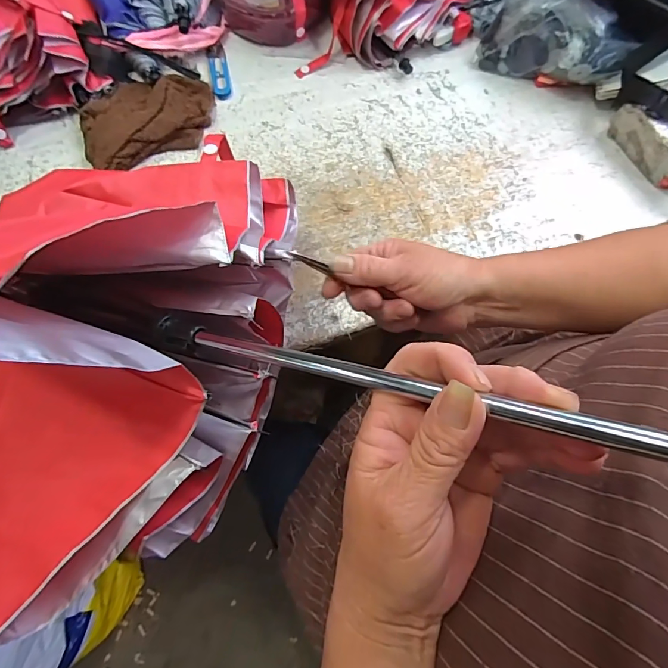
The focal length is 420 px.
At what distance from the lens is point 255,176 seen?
380mm

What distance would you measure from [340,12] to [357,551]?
25.53 inches

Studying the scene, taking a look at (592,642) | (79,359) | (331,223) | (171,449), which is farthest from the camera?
(331,223)

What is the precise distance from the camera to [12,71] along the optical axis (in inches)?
19.02

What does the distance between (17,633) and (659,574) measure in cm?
33.4

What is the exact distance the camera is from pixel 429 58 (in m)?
0.567

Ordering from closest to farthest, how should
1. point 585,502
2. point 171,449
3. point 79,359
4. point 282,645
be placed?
point 585,502 → point 79,359 → point 171,449 → point 282,645

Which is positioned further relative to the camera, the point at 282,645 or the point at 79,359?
the point at 282,645

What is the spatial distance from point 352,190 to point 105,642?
1211 mm

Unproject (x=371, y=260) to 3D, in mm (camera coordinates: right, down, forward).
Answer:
(28, -56, 306)

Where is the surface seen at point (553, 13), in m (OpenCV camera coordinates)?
(0.274, -0.401, 0.478)

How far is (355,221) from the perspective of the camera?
1.586 ft

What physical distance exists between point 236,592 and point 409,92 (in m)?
1.179

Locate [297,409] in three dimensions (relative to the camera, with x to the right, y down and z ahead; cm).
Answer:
(-8.7, 17.8, 103.5)

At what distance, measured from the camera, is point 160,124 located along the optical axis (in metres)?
0.506

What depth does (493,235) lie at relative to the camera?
476mm

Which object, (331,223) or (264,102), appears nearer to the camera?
(331,223)

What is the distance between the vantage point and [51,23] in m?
0.502

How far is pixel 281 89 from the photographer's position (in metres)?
0.555

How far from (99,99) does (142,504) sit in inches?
20.04

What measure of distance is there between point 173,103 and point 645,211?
1.984 ft

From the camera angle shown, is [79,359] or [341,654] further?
[79,359]

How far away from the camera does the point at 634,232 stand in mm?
321
